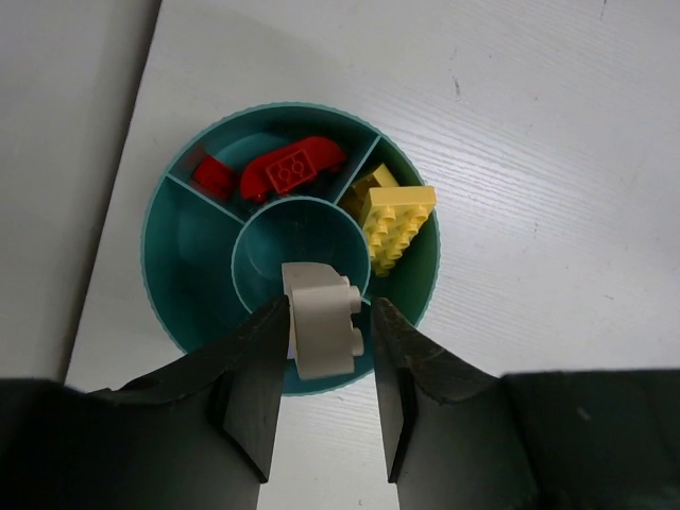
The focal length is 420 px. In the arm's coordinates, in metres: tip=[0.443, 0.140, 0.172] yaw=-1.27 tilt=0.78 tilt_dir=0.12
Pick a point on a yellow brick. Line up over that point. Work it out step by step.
Yellow brick: at (395, 213)
Going straight down, the gripper lands at: (326, 306)
Gap right in the image ≈ 0.040 m
Gap up in the image ≈ 0.032 m
Image right, in the arm's axes = (cos(yaw), sin(yaw)) = (cos(-1.27), sin(-1.27)) = (0.296, -0.955)
Image up, in the arm's axes = (-sin(yaw), cos(yaw)) = (0.955, 0.296)
Move = gap right · image right + gap up · image up = 0.040 · (0.296, -0.955) + 0.032 · (0.955, 0.296) = (0.042, -0.029) m
Target = tip + move = (0.443, 0.140) + (0.042, -0.029) = (0.485, 0.111) m
Length of the move = √(0.042² + (-0.029)²) = 0.051 m
Lined up already (within 0.02 m)? 0.051 ≥ 0.02, so no
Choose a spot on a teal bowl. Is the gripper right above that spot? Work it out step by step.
Teal bowl: at (214, 252)
Going straight down, the gripper lands at: (326, 306)
Gap right in the image ≈ -0.055 m
Gap up in the image ≈ 0.007 m
Image right, in the arm's axes = (cos(yaw), sin(yaw)) = (cos(-1.27), sin(-1.27)) = (0.296, -0.955)
Image up, in the arm's axes = (-sin(yaw), cos(yaw)) = (0.955, 0.296)
Move = gap right · image right + gap up · image up = -0.055 · (0.296, -0.955) + 0.007 · (0.955, 0.296) = (-0.010, 0.055) m
Target = tip + move = (0.443, 0.140) + (-0.010, 0.055) = (0.433, 0.195) m
Length of the move = √((-0.010)² + 0.055²) = 0.056 m
Lined up (within 0.02 m)? 0.056 ≥ 0.02, so no
